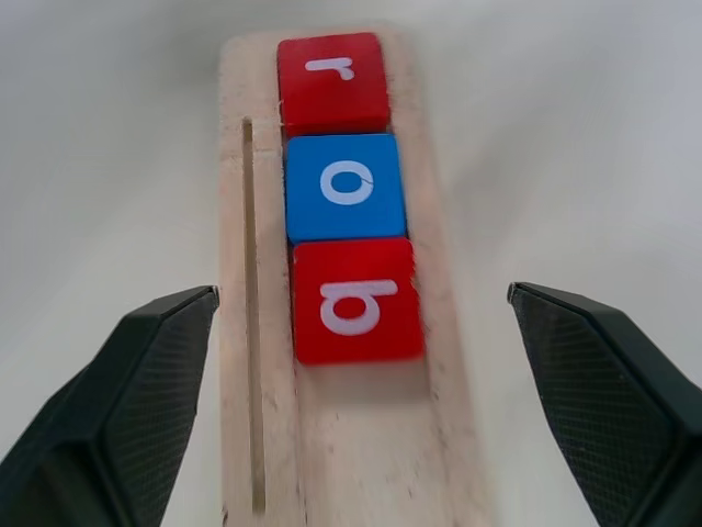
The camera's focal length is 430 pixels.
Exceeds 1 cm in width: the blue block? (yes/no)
Yes.
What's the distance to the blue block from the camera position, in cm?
The camera is 11.8 cm from the blue block.
